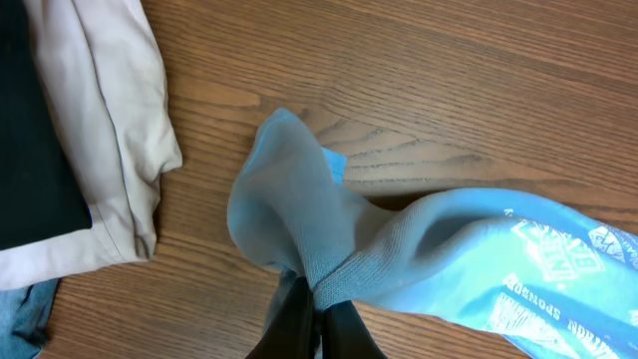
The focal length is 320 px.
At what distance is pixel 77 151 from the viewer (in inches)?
7.72

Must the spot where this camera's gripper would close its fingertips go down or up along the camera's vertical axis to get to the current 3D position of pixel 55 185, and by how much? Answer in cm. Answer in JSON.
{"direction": "up", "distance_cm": 3.1}

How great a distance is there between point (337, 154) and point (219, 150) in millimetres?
94

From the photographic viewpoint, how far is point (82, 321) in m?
0.251

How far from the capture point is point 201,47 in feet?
0.848

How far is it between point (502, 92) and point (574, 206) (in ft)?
0.373

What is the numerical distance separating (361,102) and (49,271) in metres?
0.251

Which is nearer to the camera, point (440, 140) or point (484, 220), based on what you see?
point (484, 220)

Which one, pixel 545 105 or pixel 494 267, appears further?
pixel 545 105

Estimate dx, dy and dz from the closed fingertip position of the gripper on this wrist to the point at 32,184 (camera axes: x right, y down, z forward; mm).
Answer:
(-147, -31, 69)

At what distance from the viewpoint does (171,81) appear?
0.843 ft

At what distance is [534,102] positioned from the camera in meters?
0.269

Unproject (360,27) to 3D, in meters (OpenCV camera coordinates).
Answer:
(0.033, -0.125, 0.264)

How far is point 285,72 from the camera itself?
0.856ft

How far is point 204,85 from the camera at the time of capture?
0.847ft

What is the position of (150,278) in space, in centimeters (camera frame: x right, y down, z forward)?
(-13.4, 7.8, 25.4)

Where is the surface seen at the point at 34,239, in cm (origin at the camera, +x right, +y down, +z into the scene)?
(-16.1, 3.3, 18.0)

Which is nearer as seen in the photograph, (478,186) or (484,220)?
(484,220)

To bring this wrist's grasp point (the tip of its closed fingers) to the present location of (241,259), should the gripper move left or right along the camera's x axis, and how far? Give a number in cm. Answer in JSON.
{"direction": "left", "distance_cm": 6.1}

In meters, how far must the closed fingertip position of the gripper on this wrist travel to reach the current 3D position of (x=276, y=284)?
0.173

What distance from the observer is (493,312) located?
0.246 metres

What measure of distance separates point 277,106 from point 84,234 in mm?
161

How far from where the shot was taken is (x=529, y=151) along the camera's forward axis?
0.879ft

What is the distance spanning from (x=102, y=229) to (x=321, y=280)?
189 millimetres

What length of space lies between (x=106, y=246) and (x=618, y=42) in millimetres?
433
